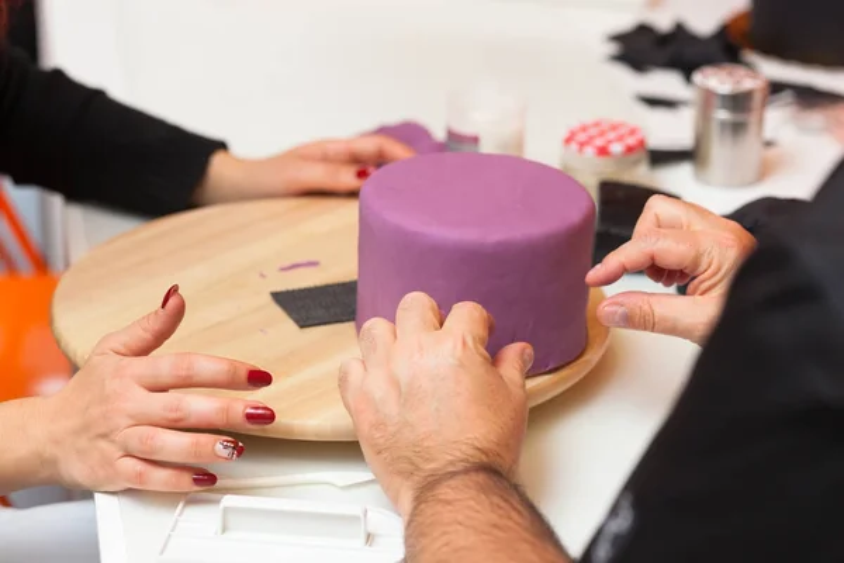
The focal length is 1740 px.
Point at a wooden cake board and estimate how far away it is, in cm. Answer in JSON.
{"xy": [246, 307], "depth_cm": 124.1}
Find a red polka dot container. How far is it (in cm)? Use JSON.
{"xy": [605, 154], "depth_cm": 143.5}
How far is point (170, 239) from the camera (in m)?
1.33
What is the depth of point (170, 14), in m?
1.86
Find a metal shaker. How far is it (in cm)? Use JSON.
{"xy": [729, 124], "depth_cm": 148.1}
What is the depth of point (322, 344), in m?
1.20
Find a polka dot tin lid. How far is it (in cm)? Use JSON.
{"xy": [605, 138], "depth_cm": 144.4}
